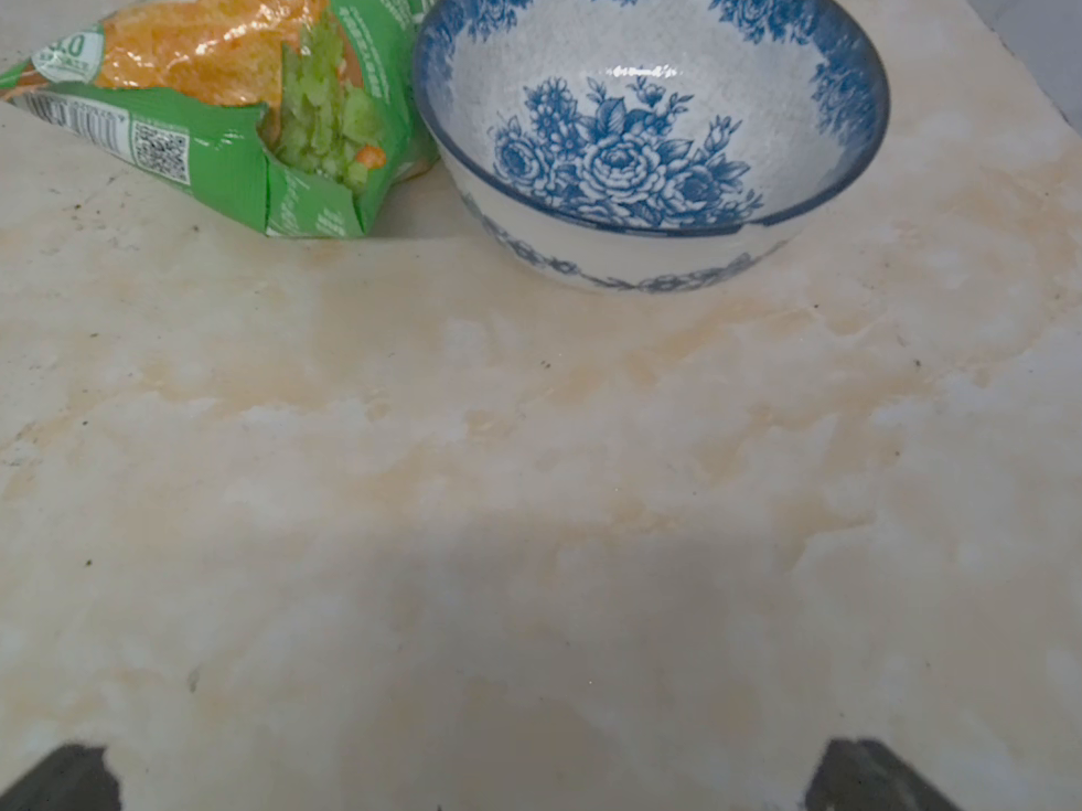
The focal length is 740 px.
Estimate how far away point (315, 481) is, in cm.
18.2
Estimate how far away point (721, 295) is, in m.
0.213
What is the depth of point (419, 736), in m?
0.151
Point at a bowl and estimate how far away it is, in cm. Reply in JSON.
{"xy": [653, 102], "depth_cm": 23.2}
